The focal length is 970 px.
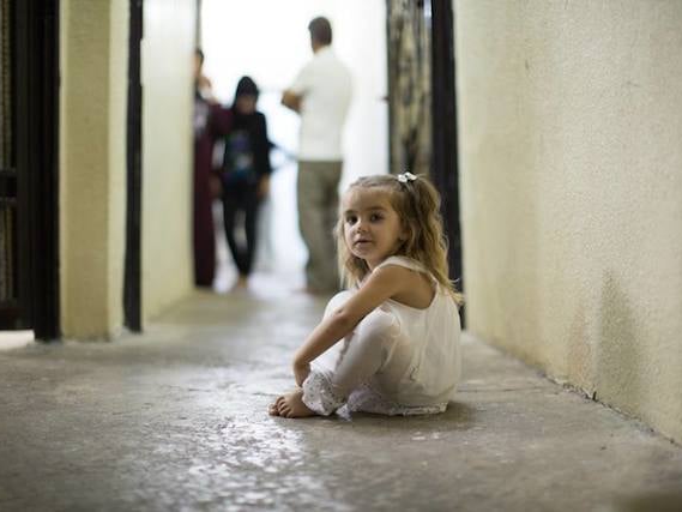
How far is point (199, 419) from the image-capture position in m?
2.57

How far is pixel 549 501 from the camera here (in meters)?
1.79

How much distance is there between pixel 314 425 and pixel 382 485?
2.00 ft

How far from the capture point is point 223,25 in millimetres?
11603

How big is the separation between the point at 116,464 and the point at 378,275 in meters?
0.86

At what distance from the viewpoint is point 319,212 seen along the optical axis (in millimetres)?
6596

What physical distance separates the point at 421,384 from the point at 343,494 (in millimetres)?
810

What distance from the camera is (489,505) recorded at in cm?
177

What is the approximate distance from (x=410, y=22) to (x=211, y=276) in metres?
2.91

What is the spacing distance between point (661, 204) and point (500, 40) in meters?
1.63

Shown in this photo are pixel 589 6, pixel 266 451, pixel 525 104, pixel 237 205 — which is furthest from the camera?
pixel 237 205

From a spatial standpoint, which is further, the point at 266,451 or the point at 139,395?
the point at 139,395

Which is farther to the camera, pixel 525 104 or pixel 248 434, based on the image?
pixel 525 104

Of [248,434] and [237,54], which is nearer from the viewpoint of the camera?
[248,434]

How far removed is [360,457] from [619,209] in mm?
953

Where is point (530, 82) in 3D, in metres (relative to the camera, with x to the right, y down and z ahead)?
(0.64, -0.59, 3.28)

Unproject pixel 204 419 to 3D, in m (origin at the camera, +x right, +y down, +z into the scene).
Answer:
(-0.36, 0.43, 2.57)

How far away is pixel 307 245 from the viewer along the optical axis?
660 centimetres

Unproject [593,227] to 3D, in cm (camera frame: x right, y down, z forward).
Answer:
(71, -8, 269)

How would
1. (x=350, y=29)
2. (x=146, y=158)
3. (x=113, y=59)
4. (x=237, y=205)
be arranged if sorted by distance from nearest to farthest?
(x=113, y=59)
(x=146, y=158)
(x=237, y=205)
(x=350, y=29)

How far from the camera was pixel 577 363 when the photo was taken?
9.53 ft

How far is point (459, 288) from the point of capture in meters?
4.63

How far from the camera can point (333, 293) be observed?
680 centimetres
